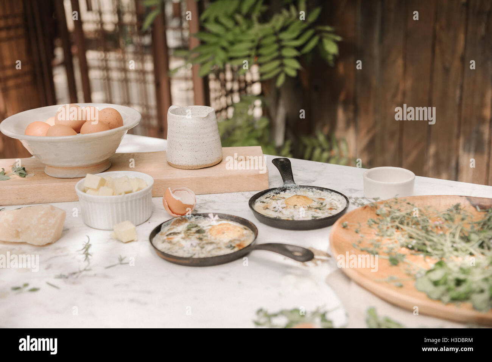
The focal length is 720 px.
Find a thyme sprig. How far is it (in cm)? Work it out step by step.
Location: (85, 260)
Edge pixels: (66, 278), (91, 244)
Apparent size = √((91 − 66)² + (278 − 244)²) = 42 px
Physical size ≈ 5.2 cm
Depth = focal length × physical size / apparent size = 720 × 5.2 / 42 = 89.1 cm
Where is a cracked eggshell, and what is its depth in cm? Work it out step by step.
Location: (179, 201)
Edge pixels: (162, 201), (196, 201)
Apparent size = 196 − 162 = 34 px
Physical size ≈ 4.4 cm
Depth = focal length × physical size / apparent size = 720 × 4.4 / 34 = 93.2 cm
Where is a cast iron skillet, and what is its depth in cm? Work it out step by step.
Location: (234, 255)
Edge pixels: (150, 241), (314, 255)
Apparent size = √((314 − 150)² + (255 − 241)²) = 165 px
Physical size ≈ 18.8 cm
Depth = focal length × physical size / apparent size = 720 × 18.8 / 165 = 82.0 cm
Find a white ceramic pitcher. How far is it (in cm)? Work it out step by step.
Location: (193, 137)
Edge pixels: (188, 106), (197, 168)
Apparent size = √((197 − 188)² + (168 − 106)²) = 63 px
Physical size ≈ 9.1 cm
Depth = focal length × physical size / apparent size = 720 × 9.1 / 63 = 104.0 cm
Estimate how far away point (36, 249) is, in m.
0.89
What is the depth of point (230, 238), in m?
0.86
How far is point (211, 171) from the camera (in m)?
1.04
